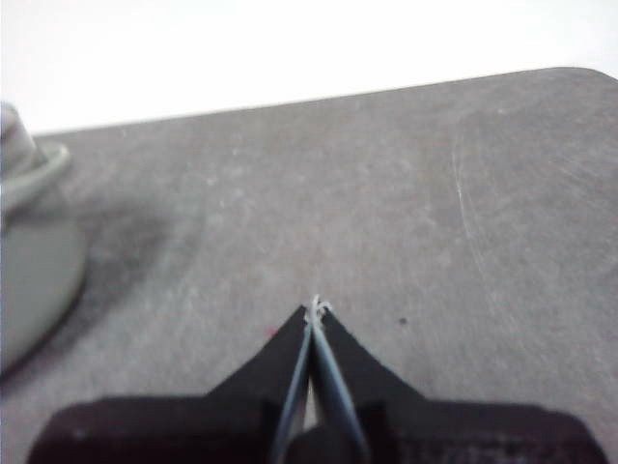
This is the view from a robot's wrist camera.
- Camera-to-spot at x=351, y=284 range?
- 32.8 centimetres.
- The spot at x=139, y=246 is how far from the camera?
- 41.3 centimetres.
- Estimate the distance between the camera and the spot at x=582, y=223.
- 35.5 centimetres.
